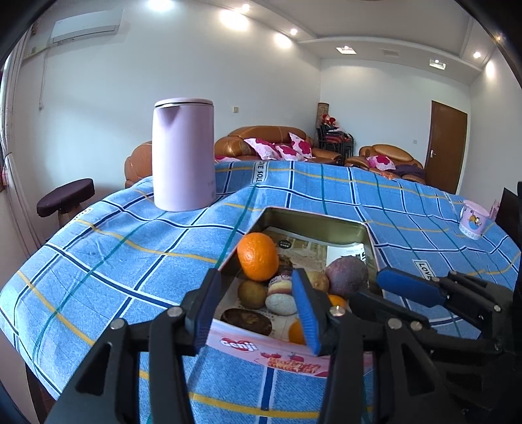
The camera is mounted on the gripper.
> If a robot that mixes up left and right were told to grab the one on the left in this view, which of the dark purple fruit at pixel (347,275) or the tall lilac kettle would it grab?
The dark purple fruit.
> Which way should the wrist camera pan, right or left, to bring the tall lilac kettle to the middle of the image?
Left.
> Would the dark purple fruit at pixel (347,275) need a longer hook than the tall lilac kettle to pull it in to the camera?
No.
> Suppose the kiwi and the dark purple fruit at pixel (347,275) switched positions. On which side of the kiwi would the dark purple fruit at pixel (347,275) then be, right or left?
Left.
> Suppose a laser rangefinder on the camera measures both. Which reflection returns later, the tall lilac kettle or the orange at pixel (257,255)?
The tall lilac kettle.
